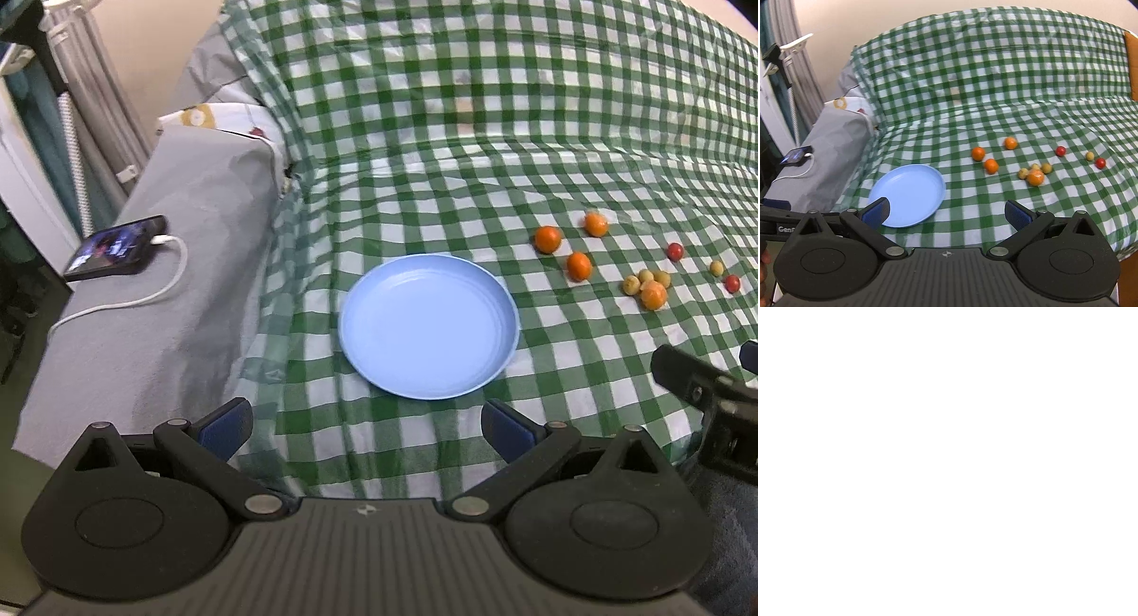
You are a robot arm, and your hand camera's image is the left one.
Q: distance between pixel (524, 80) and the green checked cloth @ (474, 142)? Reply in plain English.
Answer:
roughly 0.174 meters
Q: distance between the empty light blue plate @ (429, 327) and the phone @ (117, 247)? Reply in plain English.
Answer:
roughly 0.360 meters
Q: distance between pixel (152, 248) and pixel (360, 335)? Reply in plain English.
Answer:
roughly 0.243 meters
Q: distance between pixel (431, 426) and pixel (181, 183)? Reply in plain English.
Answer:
roughly 0.419 meters
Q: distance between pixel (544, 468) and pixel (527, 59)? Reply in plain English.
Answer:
roughly 0.726 meters
